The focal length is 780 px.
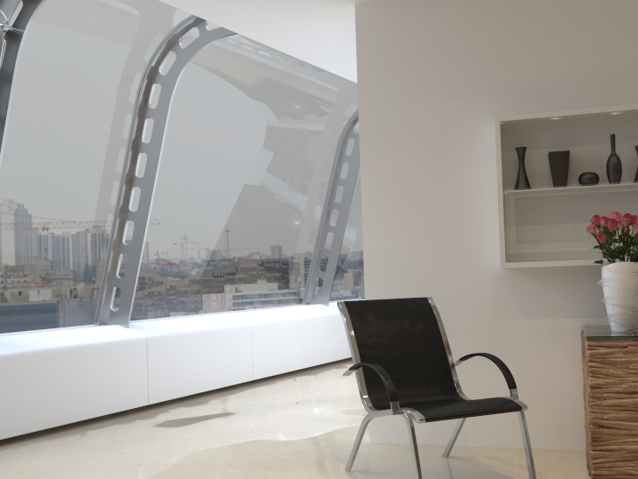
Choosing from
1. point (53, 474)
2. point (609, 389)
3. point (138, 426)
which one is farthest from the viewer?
point (138, 426)

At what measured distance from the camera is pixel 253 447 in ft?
16.5

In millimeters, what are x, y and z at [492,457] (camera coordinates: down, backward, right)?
(1287, -4565, 1023)

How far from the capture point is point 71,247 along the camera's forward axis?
249 inches

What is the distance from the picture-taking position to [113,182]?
6566 mm

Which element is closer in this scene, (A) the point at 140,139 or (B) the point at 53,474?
(B) the point at 53,474

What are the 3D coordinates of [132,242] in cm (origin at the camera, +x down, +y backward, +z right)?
(2, -665, -160)

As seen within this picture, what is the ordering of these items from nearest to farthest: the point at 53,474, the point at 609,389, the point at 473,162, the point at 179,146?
the point at 609,389 → the point at 53,474 → the point at 473,162 → the point at 179,146

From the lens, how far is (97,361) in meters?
6.08

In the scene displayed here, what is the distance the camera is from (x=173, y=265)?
7479mm

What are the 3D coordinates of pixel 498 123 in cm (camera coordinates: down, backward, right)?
(-70, -472, 109)

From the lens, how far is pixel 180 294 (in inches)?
302

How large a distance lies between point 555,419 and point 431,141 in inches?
74.6

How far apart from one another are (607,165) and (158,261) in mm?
4261

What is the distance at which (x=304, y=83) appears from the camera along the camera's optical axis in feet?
27.0

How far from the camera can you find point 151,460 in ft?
15.7

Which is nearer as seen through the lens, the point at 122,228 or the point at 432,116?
the point at 432,116

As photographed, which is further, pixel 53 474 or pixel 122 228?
pixel 122 228

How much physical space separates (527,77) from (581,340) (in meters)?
1.64

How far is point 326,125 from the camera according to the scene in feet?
30.1

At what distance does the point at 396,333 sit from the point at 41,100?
3.23 metres

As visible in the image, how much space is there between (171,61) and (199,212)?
1.57m

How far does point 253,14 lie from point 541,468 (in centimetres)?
343
